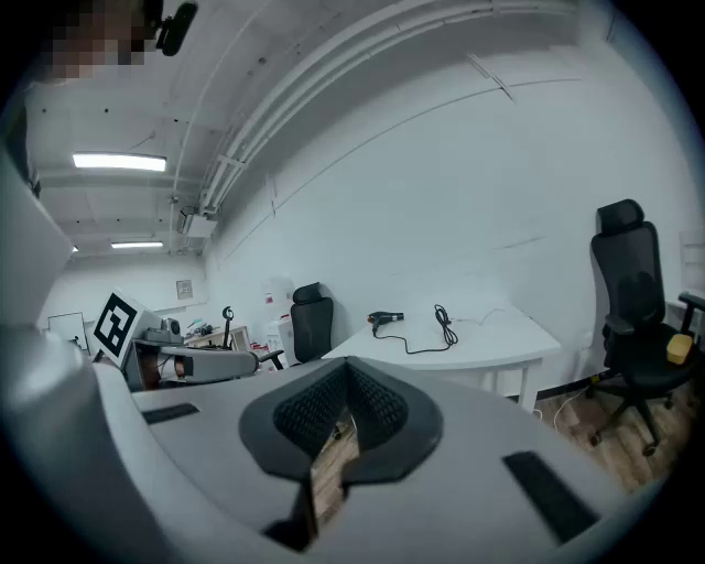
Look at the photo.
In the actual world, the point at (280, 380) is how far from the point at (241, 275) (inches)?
123.0 in

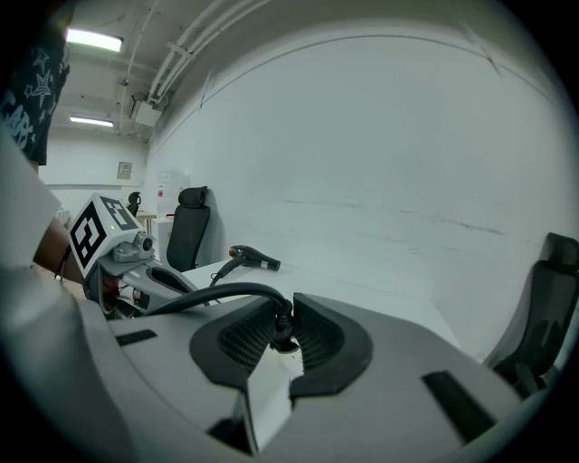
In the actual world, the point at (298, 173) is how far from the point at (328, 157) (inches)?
5.7 in

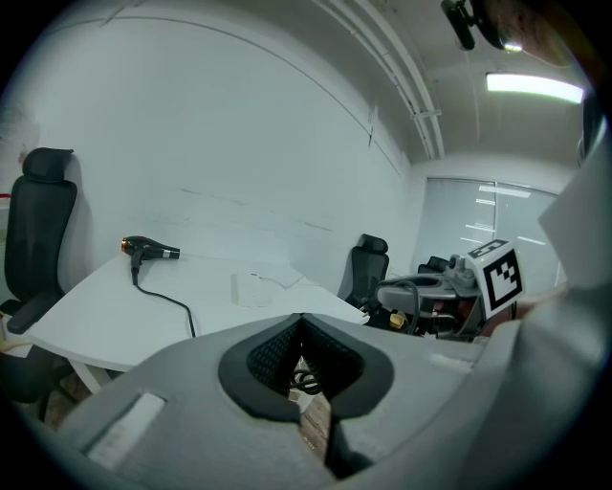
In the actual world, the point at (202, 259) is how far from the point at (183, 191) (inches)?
13.1 in

